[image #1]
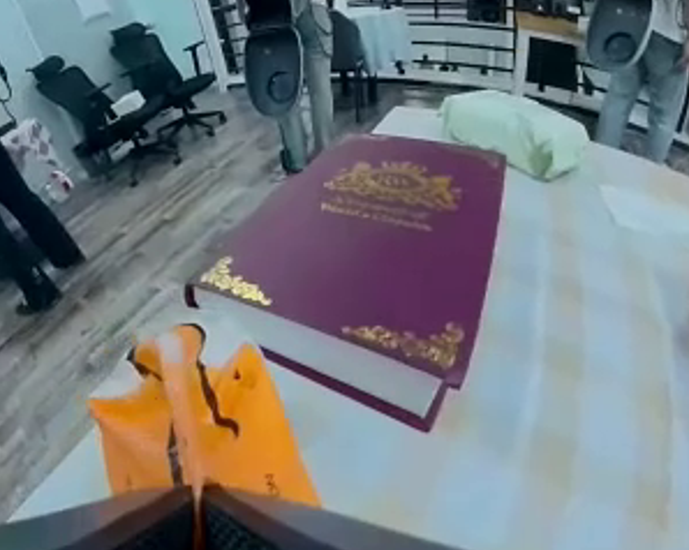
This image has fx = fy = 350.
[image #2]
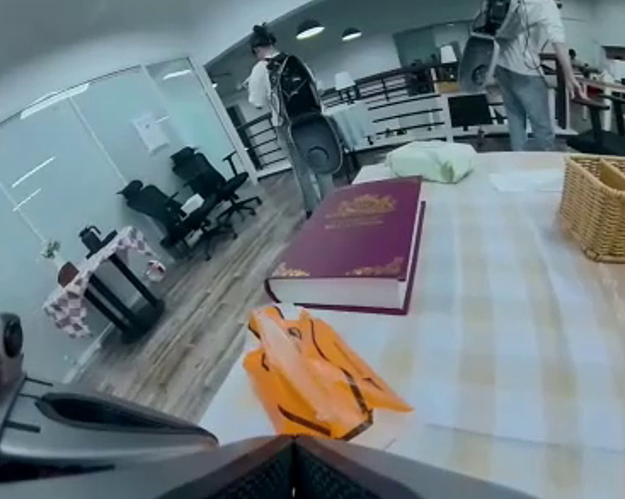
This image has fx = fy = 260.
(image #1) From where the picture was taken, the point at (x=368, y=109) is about 2.85m away.
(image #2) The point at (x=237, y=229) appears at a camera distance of 3.01m.
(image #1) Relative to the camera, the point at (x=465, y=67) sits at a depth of 3.37m.
